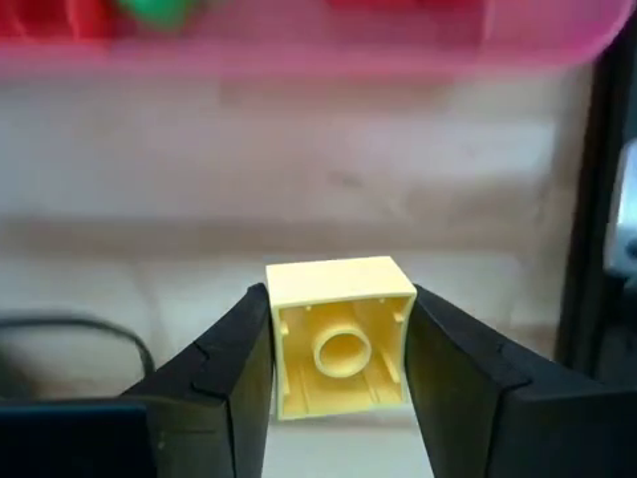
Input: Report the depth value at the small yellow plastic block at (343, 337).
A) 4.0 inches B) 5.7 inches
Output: A
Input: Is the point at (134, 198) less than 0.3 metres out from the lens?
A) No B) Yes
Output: B
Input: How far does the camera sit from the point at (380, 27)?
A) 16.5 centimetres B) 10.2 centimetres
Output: A
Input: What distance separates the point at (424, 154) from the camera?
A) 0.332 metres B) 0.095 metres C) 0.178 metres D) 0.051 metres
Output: C
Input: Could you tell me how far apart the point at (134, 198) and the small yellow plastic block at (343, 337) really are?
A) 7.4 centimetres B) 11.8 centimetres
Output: B
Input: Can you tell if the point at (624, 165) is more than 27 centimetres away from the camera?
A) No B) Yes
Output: A
